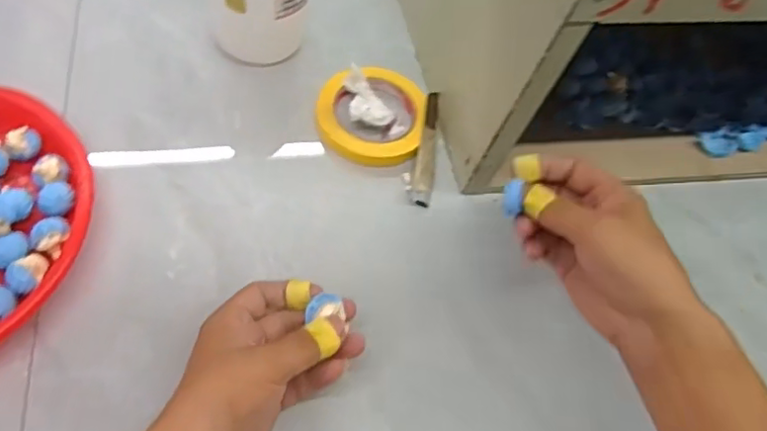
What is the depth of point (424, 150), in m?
0.56
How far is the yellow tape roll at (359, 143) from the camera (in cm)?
57.5
